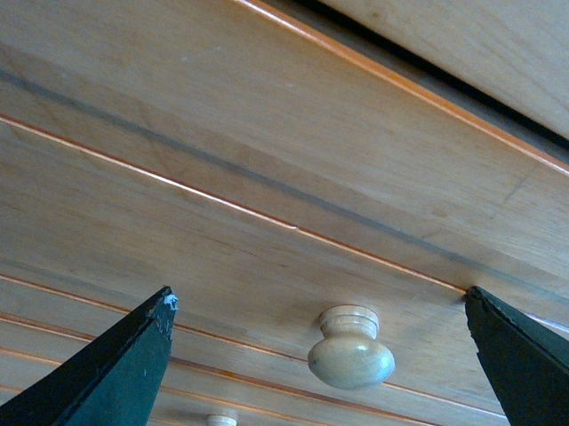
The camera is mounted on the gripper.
the drawer knob L-R distance from jaws = 0.4 inches to the right
